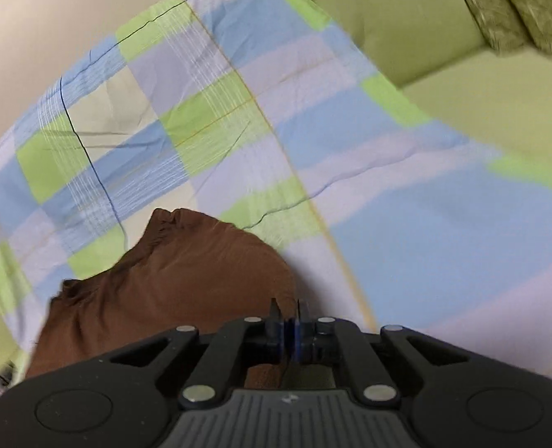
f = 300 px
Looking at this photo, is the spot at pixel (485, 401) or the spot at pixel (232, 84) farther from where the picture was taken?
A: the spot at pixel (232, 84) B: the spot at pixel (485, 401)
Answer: A: the spot at pixel (232, 84)
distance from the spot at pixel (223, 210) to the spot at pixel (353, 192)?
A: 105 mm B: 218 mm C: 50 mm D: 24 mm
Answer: B: 218 mm
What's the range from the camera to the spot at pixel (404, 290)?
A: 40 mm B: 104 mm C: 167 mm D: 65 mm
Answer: C: 167 mm
